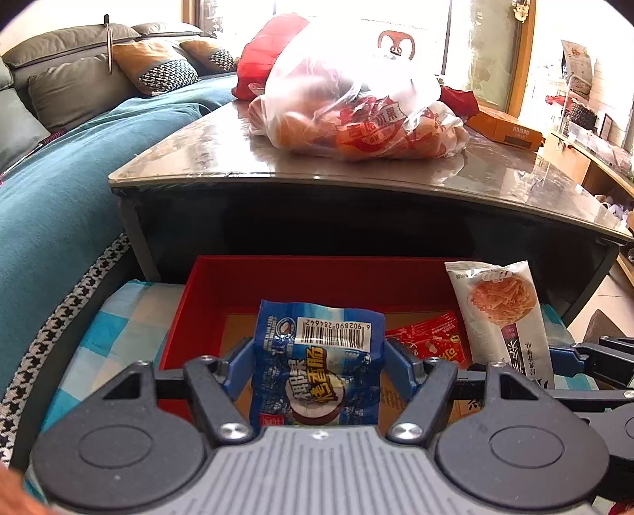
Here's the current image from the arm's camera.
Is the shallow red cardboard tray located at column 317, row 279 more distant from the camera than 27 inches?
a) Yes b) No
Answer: b) No
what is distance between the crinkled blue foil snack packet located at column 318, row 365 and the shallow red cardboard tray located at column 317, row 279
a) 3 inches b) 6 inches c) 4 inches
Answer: b) 6 inches
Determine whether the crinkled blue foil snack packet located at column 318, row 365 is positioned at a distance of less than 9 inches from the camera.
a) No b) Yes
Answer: b) Yes
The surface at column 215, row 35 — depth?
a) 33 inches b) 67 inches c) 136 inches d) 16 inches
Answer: b) 67 inches
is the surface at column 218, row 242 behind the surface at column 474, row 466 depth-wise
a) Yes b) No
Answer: a) Yes
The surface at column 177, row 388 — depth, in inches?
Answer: 3 inches
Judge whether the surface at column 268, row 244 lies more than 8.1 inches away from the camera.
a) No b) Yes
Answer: b) Yes
